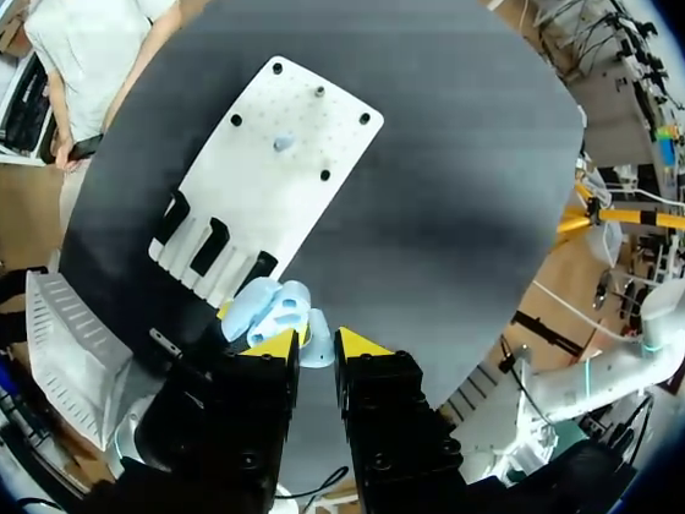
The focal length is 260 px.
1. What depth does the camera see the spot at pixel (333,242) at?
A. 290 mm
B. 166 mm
A
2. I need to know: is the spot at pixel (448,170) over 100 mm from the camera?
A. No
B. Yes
B
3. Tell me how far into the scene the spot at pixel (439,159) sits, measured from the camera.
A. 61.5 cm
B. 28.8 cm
B
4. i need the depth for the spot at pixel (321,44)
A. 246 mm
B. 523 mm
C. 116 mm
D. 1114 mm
A
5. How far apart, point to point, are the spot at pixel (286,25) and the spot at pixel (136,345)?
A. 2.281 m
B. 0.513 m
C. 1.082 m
B
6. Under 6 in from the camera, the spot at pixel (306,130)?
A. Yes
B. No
B
